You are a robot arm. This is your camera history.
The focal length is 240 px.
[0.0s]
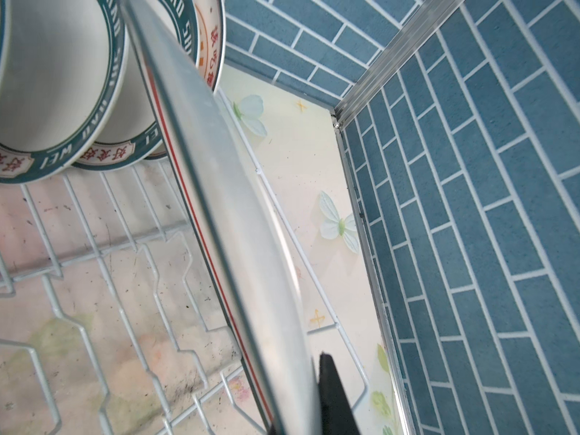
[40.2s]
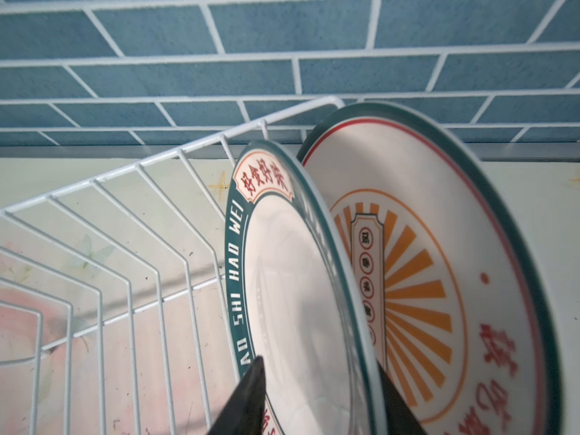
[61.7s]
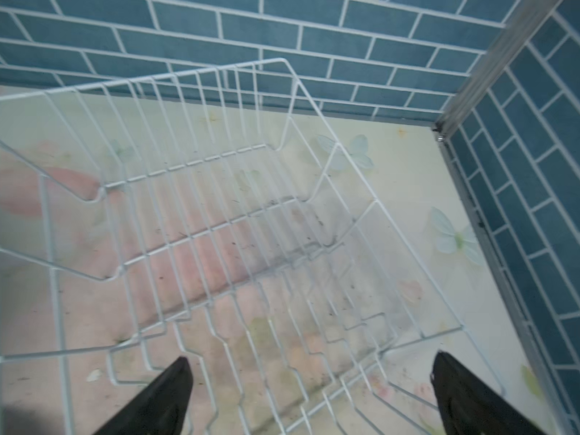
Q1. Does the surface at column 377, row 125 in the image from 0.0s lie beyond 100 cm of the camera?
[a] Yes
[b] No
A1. b

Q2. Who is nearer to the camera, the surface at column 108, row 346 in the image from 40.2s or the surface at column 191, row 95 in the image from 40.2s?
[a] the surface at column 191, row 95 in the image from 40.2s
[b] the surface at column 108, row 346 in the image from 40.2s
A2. b

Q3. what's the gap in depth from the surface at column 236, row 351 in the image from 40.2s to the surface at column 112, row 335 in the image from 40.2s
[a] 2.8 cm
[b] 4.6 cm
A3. b

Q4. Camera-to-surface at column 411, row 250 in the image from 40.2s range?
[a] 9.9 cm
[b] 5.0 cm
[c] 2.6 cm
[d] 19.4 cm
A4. a

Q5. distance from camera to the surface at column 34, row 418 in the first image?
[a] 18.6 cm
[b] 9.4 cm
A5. a

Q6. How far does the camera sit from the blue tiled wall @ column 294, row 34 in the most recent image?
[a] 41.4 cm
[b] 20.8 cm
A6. a

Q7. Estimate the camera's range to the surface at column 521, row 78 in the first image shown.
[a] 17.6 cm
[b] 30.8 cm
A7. b

